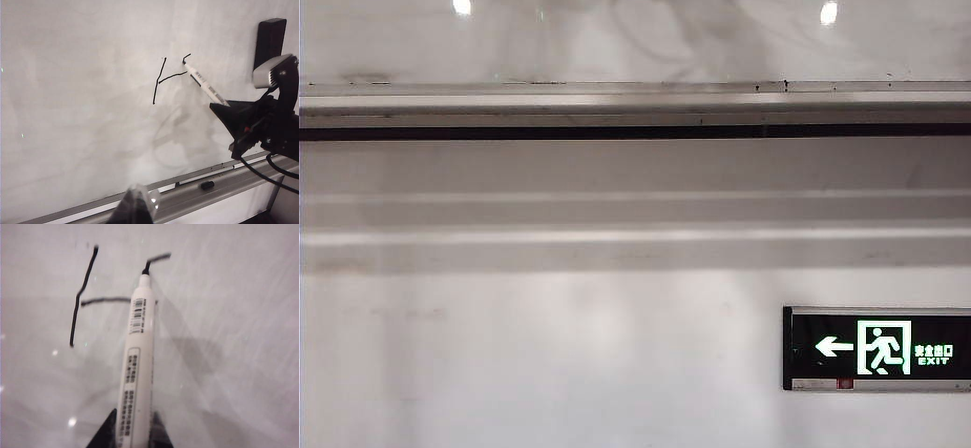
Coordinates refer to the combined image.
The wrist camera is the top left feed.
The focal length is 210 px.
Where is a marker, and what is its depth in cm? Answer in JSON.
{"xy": [205, 86], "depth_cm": 37.0}
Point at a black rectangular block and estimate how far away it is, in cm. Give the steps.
Pixel: (271, 39)
Edges: (256, 42), (282, 46)
Size in the image = √((282 - 256)² + (46 - 42)²) = 26 px
Physical size ≈ 5.5 cm
Depth = focal length × physical size / size in the image = 210 × 5.5 / 26 = 44.4 cm
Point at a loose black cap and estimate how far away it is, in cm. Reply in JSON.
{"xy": [208, 185], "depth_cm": 54.5}
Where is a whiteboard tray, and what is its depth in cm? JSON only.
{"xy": [196, 198], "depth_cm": 51.2}
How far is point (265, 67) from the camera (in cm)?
26.1
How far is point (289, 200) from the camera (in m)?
1.368
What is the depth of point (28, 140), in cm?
32.4
